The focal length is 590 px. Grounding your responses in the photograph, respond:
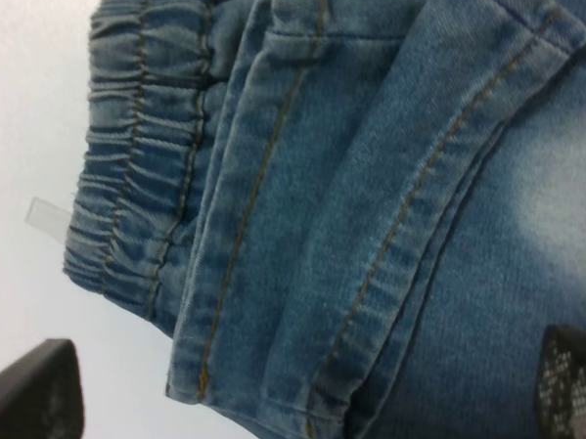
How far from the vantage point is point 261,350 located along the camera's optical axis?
0.240 metres

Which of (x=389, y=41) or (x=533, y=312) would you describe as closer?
(x=389, y=41)

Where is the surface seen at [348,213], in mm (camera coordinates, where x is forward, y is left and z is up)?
(213, -20, 2)

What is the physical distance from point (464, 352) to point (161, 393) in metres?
0.141

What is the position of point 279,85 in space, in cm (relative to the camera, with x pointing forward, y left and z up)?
(20.1, 0.5, 4.5)

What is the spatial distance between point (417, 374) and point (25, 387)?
0.177 meters

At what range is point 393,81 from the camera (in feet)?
0.637

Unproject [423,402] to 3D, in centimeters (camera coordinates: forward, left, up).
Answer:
(24.0, -5.2, -7.3)

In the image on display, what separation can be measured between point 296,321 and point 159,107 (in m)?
0.093

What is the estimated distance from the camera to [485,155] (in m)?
0.228

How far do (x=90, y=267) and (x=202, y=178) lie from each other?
0.201 ft

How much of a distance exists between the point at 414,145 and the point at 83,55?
14.3 centimetres

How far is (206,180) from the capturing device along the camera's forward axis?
0.706 feet

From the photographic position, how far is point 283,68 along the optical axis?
0.649 ft

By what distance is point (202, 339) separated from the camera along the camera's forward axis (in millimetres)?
236

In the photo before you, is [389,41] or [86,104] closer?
[389,41]

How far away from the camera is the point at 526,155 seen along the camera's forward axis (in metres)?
0.227

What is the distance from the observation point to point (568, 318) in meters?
0.237

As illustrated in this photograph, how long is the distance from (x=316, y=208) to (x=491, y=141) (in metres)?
0.068

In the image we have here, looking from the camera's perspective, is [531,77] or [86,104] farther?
[86,104]

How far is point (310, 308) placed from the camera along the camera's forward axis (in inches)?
8.81
